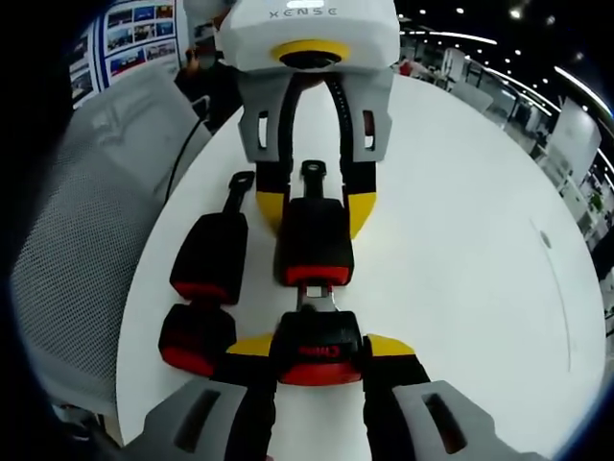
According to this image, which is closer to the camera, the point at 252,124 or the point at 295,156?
the point at 252,124

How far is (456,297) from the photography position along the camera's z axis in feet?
0.48

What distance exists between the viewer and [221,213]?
16.8 centimetres

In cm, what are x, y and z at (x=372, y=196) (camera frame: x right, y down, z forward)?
(4.7, -3.2, 15.1)

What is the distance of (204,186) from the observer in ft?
0.73

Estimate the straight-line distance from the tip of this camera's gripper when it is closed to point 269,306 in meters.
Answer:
0.04

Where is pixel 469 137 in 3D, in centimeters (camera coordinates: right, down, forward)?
(43.5, -27.5, 38.6)

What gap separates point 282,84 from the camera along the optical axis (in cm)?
9.6

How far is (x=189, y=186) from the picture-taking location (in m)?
0.22

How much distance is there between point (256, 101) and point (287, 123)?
1.05 inches

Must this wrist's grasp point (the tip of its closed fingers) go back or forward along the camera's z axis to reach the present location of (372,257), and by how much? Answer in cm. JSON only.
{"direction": "forward", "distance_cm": 4.6}

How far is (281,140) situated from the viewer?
0.410 feet

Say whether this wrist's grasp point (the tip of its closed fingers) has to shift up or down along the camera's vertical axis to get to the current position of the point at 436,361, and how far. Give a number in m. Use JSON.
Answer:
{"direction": "down", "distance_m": 0.036}

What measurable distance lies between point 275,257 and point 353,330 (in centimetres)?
8.9

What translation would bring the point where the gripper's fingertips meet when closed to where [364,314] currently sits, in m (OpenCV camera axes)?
(0.035, -0.004, 0.017)

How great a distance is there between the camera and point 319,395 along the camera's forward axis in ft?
0.35

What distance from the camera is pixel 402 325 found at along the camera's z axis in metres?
0.14

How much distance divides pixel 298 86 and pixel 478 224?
256mm

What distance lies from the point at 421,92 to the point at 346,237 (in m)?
0.99

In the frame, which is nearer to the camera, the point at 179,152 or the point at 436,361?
the point at 436,361

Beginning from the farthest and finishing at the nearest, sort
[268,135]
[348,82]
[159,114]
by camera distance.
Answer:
[159,114] → [268,135] → [348,82]

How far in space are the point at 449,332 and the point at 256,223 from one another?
7.98 inches

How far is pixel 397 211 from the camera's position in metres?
0.20

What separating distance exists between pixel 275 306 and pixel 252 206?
0.357ft

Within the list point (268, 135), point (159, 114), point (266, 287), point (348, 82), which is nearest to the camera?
point (348, 82)

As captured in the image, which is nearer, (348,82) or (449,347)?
(348,82)

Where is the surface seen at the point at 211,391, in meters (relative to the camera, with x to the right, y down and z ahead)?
(-0.035, 0.054, 0.049)
